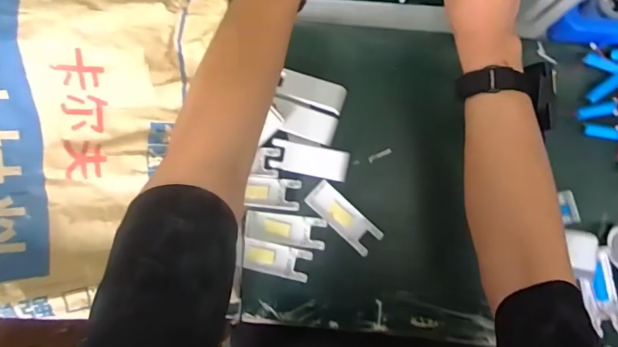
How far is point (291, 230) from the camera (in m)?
0.547
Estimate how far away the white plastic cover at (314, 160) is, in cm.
55.5
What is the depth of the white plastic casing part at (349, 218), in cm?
54.9
